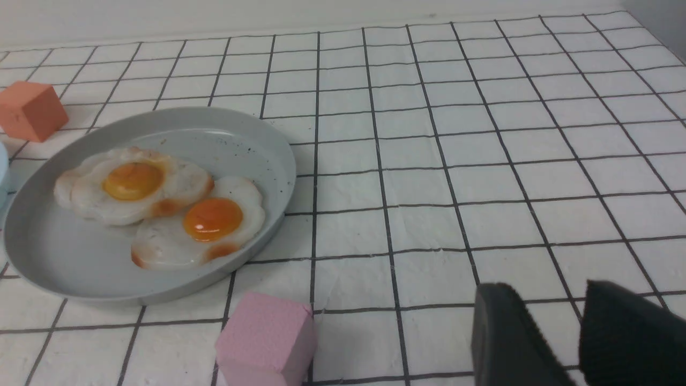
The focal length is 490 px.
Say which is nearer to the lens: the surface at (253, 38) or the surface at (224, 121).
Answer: Looks like the surface at (224, 121).
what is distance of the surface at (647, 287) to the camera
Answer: It's roughly 27.2 centimeters from the lens.
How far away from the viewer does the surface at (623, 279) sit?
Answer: Close to 27.7 centimeters.
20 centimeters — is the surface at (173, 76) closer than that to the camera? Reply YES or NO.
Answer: NO
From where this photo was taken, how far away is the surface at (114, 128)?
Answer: 38.1 centimeters or so.
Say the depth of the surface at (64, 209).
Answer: Roughly 33.2 centimeters from the viewpoint.
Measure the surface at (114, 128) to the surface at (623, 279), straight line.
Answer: 36.9 centimeters or so.
